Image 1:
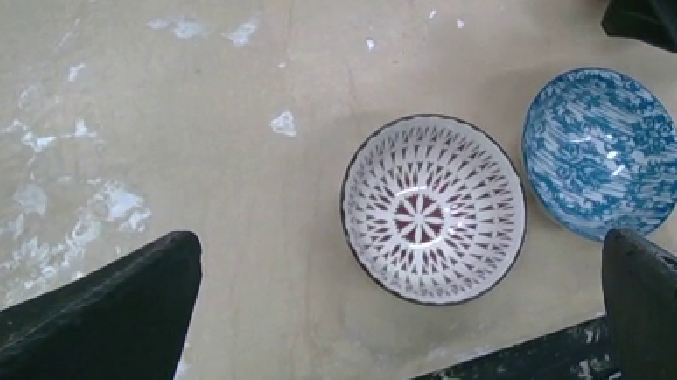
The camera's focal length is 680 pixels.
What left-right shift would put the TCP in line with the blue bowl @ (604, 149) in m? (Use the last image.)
0.132 m to the right to line up with the blue bowl @ (604, 149).
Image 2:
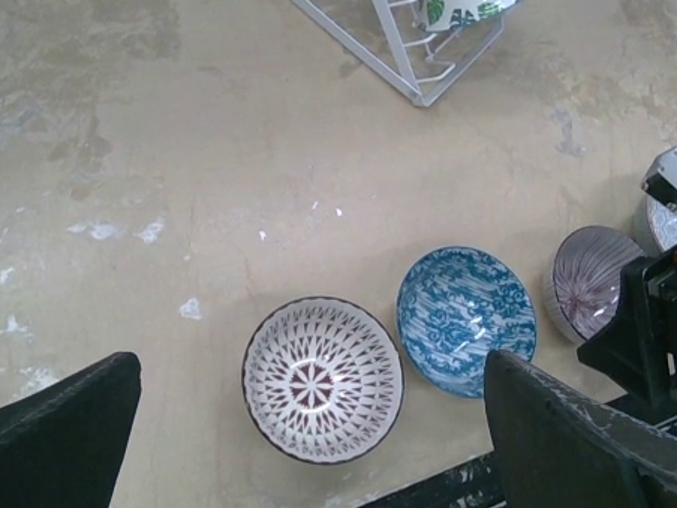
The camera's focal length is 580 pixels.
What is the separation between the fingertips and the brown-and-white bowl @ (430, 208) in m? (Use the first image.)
About 0.302 m from the brown-and-white bowl @ (430, 208).
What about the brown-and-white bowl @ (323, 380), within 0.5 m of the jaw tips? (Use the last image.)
Yes
